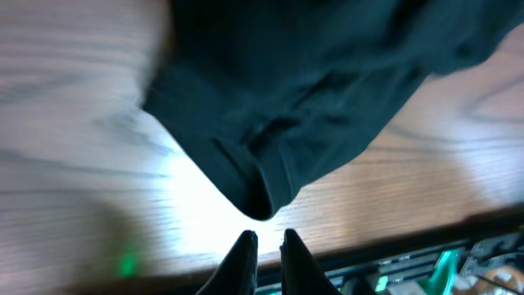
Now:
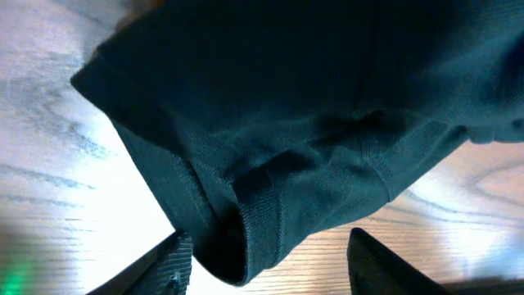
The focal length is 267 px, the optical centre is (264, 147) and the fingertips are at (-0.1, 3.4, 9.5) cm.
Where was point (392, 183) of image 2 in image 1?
[366, 124]
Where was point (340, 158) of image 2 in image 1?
[317, 113]
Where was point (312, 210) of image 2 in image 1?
[309, 155]
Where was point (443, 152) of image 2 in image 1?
[408, 89]
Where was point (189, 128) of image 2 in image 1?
[213, 117]
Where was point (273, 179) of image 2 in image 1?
[271, 138]
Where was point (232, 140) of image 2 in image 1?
[239, 118]
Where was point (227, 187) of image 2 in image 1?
[246, 150]
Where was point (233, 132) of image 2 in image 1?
[238, 112]
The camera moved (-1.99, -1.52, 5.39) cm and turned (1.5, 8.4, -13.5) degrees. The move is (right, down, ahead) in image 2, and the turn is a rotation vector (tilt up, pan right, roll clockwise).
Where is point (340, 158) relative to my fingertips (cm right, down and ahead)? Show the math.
Same point in image 1: (317, 113)
Lens distortion: small
With the camera's turn undone = (317, 113) rotated by (-1.5, -8.4, 13.5) degrees = (283, 129)
Parallax in x = 283 − 340 = -57 px
Pixels from centre = 283 − 264 = 19 px
Depth = (focal length × move right − pixels from centre × move ahead) ÷ parallax = (267 × (-1.99) − 19 × 5.39) ÷ (-57) = (-531.33 − 102.41) ÷ (-57) = -633.74 ÷ (-57) = 11.1 cm
Right of the camera = (x − centre x) × depth ÷ focal length = (340 − 264) × 11.1 ÷ 267 = 3.2 cm
Down from the camera = (y − centre y) × depth ÷ focal length = (158 − 147) × 11.1 ÷ 267 = 0.5 cm
From the fingertips = (right, down, depth) − fingertips = (3.2, 0.5, 11.1) − (-0.1, 3.4, 9.5) = (3.3, -2.9, 1.6) cm
Between the fingers? no
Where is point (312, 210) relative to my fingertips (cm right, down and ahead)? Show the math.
Same point in image 1: (309, 155)
Lens distortion: small
With the camera's turn undone = (309, 155) rotated by (-1.5, -8.4, 13.5) degrees = (266, 167)
Parallax in x = 266 − 312 = -46 px
Pixels from centre = 266 − 264 = 2 px
Depth = (focal length × move right − pixels from centre × move ahead) ÷ parallax = (267 × (-1.99) − 2 × 5.39) ÷ (-46) = (-531.33 − 10.78) ÷ (-46) = -542.11 ÷ (-46) = 11.8 cm
Right of the camera = (x − centre x) × depth ÷ focal length = (312 − 264) × 11.8 ÷ 267 = 2.1 cm
Down from the camera = (y − centre y) × depth ÷ focal length = (210 − 147) × 11.8 ÷ 267 = 2.8 cm
From the fingertips = (right, down, depth) − fingertips = (2.1, 2.8, 11.8) − (-0.1, 3.4, 9.5) = (2.2, -0.6, 2.3) cm
Between the fingers? no
